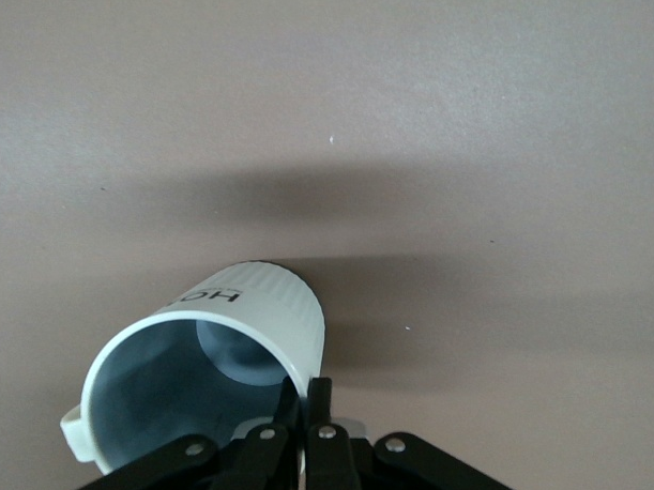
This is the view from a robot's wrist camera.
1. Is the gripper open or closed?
Nearly closed, at the rim
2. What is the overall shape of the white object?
It is roughly a hollow cylinder with a round opening.
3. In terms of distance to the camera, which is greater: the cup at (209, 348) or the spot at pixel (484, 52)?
the cup at (209, 348)
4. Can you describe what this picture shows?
A black gripper is at the rim of a white mug with dark lettering, in front of a plain beige-grey surface.
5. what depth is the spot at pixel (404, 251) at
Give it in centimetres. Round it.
~22 cm
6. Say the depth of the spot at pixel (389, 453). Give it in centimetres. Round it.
~11 cm
